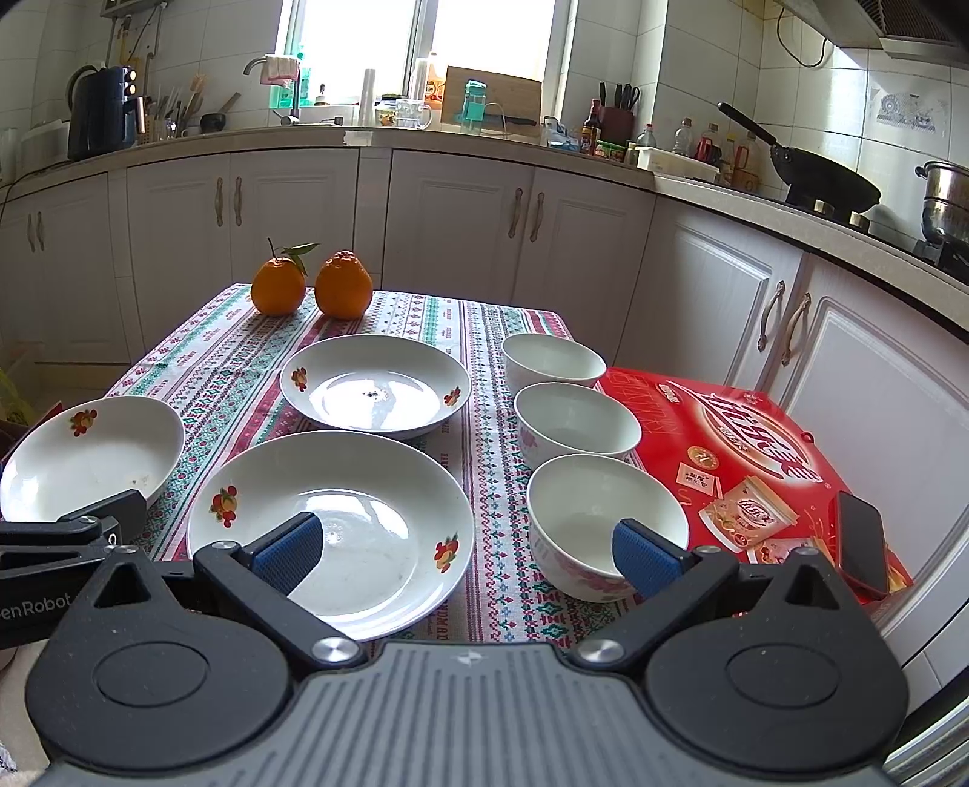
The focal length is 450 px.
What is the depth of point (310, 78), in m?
1.284
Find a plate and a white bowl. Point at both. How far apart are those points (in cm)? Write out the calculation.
Plate: pixel (392, 386), depth ≈ 46.0 cm
White bowl: pixel (388, 507), depth ≈ 31.5 cm
Gap in the image plane ≈ 9.8 cm
Depth gap = 46.0 - 31.5 = 14.5 cm
Total distance = √(gap in the image plane² + depth gap²) = √(9.8² + 14.5²) = 17.5 cm
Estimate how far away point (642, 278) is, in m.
1.242
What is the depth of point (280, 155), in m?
0.982
